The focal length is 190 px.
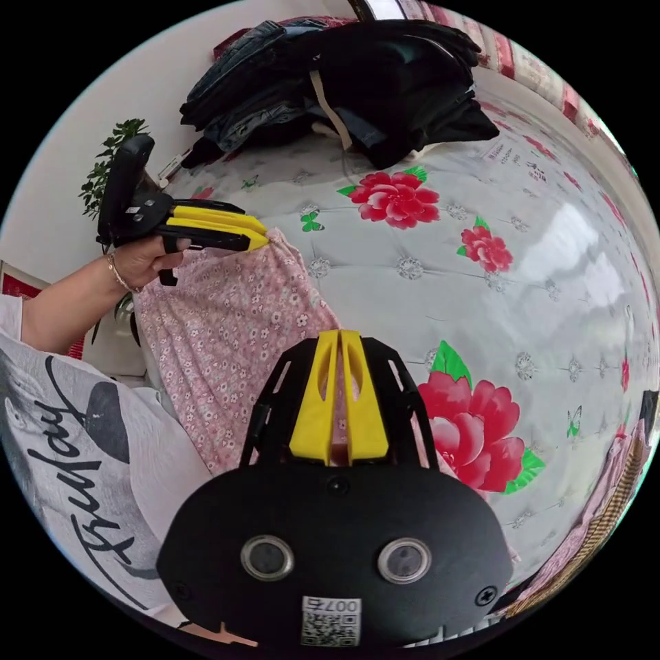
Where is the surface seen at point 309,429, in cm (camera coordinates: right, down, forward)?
(-0.8, 3.4, 6.6)

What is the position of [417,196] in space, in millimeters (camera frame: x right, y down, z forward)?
(146, -234, 253)

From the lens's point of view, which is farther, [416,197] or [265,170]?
[265,170]

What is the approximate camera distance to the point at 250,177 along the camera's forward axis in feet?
1.210

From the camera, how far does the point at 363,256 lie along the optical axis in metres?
0.250

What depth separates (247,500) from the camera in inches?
1.53

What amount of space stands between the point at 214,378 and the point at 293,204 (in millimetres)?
325

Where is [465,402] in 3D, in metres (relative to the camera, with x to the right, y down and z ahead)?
(0.156, 0.075, 0.182)

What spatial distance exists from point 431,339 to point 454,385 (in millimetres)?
59

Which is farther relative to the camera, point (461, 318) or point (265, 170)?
point (265, 170)

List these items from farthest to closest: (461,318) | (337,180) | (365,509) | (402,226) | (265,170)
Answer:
(265,170)
(337,180)
(402,226)
(461,318)
(365,509)

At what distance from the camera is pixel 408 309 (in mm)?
221

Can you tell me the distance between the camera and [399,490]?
0.041 m

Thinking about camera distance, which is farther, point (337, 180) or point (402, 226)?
point (337, 180)

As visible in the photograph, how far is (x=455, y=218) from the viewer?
0.230 meters

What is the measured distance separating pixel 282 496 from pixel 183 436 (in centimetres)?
31.8

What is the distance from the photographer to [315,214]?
28.8 centimetres

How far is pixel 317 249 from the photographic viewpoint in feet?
0.884

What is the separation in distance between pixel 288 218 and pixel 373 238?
0.158 m

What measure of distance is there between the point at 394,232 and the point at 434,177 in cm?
17.7

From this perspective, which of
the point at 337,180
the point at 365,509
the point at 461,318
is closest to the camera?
the point at 365,509

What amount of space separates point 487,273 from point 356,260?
0.186m

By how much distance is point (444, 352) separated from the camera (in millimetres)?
200
